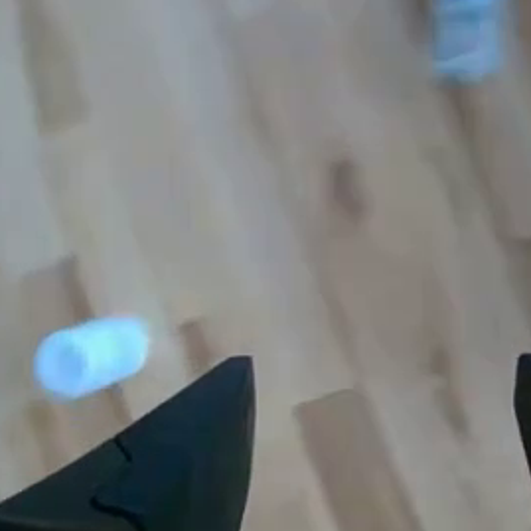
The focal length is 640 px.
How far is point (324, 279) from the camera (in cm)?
34.3
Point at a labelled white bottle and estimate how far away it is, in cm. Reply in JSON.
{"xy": [91, 356], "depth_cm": 29.5}
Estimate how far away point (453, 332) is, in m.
0.34
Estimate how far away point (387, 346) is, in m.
0.34
